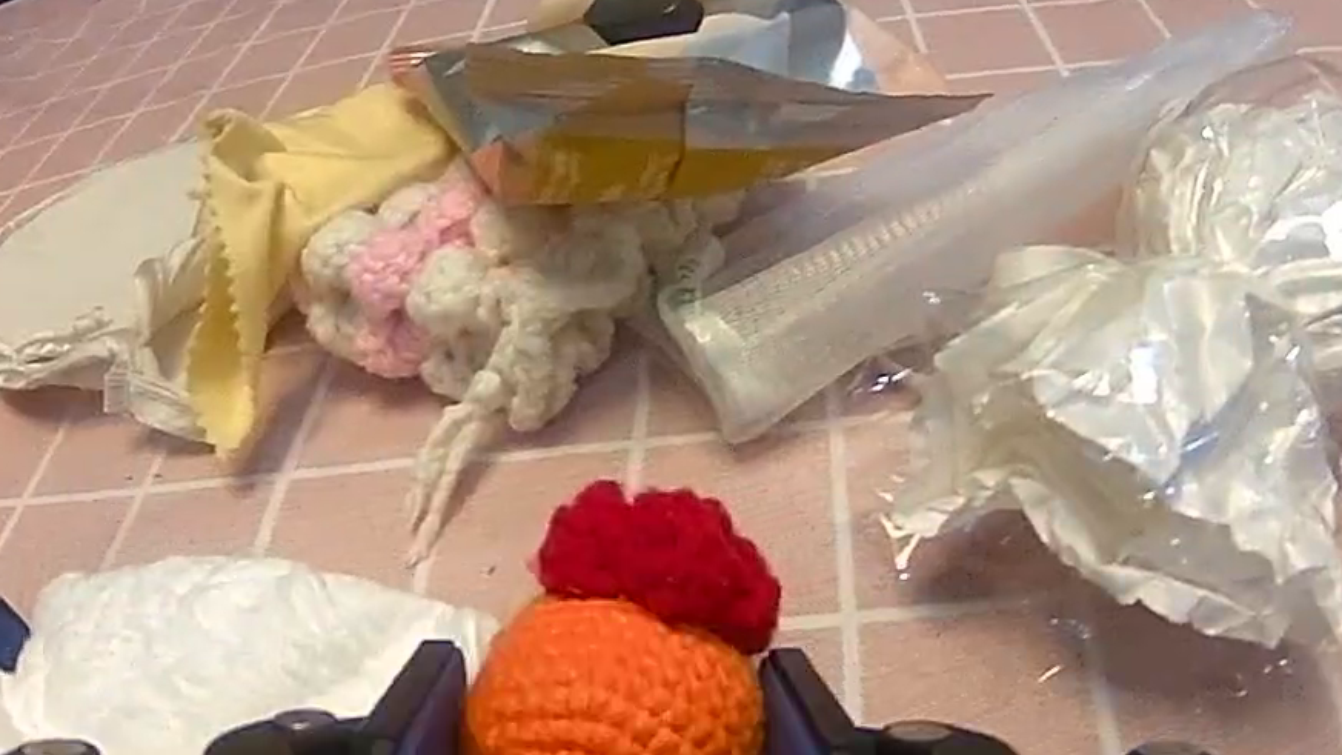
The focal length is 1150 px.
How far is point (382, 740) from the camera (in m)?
0.11
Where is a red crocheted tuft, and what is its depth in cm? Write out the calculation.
Location: (663, 551)
Endpoints: (550, 521), (780, 591)
Apparent size = √((780 − 550)² + (591 − 521)²) = 240 px
Physical size ≈ 3.0 cm
Distance from the camera = focal length × physical size / apparent size = 1150 × 3.0 / 240 = 14.4 cm
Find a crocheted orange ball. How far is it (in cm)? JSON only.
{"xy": [612, 717], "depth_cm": 12.5}
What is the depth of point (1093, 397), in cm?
14.1
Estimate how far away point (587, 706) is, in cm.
12.5
